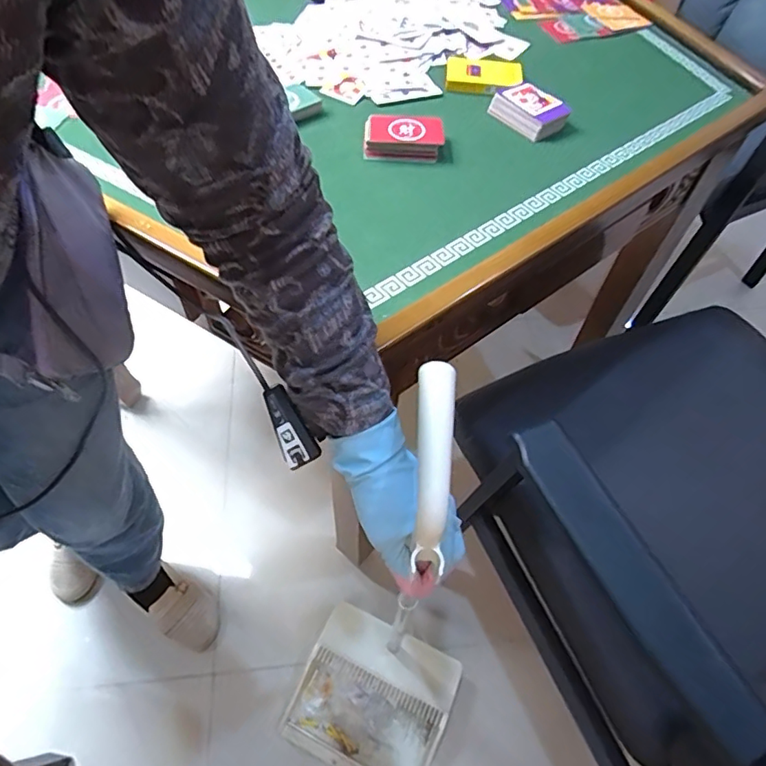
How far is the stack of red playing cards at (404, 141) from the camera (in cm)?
64.2
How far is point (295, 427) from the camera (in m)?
0.43
